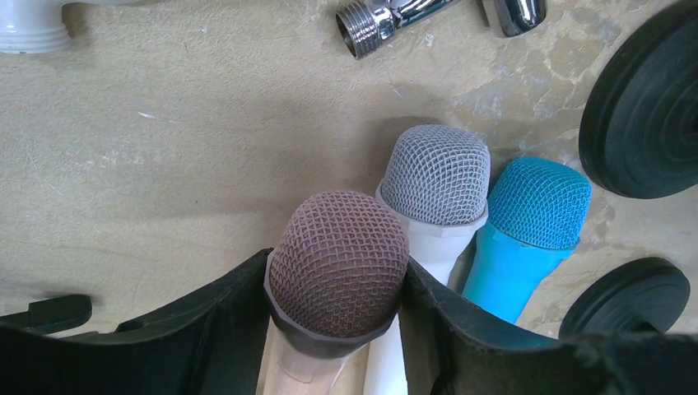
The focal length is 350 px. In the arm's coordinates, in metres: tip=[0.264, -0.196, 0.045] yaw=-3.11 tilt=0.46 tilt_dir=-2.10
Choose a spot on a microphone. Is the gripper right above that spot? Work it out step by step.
Microphone: pixel (337, 261)
Where the gripper would land: (335, 258)
Offset right in the image ≈ -0.005 m
Offset up in the image ≈ 0.022 m
Image right, in the arm's axes = (cos(yaw), sin(yaw)) = (cos(-3.11), sin(-3.11)) = (-1.000, -0.032)
Image up, in the arm's axes = (-sin(yaw), cos(yaw)) = (0.032, -1.000)
Move = offset right × image right + offset up × image up = -0.005 × (-1.000, -0.032) + 0.022 × (0.032, -1.000) = (0.006, -0.022) m
New position = tip + move = (0.264, -0.196) + (0.006, -0.022) = (0.270, -0.218) m
Length of the move = √(0.006² + (-0.022)²) = 0.023 m
Lined up (within 0.02 m)? 0.023 ≥ 0.02, so no
